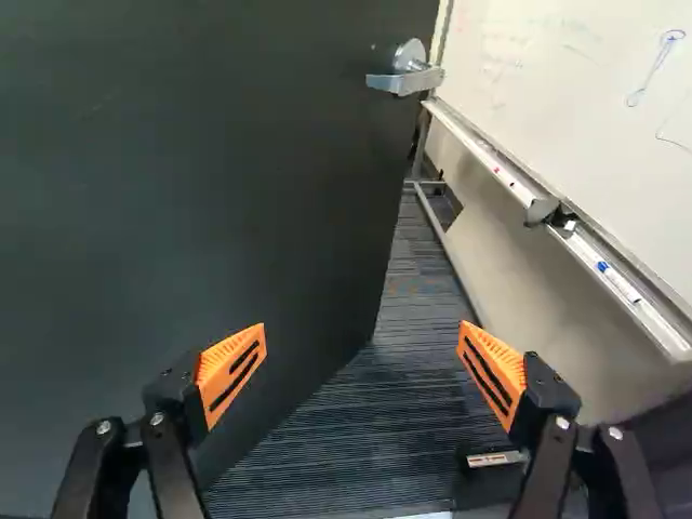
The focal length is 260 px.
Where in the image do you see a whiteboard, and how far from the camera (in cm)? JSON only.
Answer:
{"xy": [562, 65], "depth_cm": 73.0}

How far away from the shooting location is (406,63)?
17.19 inches

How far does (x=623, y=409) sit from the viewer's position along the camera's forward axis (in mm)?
687

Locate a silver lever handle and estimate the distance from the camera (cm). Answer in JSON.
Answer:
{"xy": [406, 81], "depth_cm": 39.5}

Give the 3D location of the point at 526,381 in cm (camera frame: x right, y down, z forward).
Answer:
(8.0, 5.2, 12.0)

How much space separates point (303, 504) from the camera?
2.577ft

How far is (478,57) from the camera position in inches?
45.60

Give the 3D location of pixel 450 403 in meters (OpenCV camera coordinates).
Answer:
(0.378, 0.530, 1.017)

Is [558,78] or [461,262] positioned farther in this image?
[461,262]

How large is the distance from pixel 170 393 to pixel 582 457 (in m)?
0.174

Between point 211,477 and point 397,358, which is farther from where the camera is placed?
point 397,358

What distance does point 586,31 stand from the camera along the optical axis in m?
0.651

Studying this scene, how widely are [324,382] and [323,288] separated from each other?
534 millimetres

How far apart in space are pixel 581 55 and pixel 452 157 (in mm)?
1405

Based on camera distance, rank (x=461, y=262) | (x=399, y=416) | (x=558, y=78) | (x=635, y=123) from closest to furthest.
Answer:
1. (x=635, y=123)
2. (x=558, y=78)
3. (x=399, y=416)
4. (x=461, y=262)

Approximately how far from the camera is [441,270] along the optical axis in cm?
153.2

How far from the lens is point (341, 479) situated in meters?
0.836

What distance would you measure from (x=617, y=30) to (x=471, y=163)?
1.195 m

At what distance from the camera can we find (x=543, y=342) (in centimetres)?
95.0
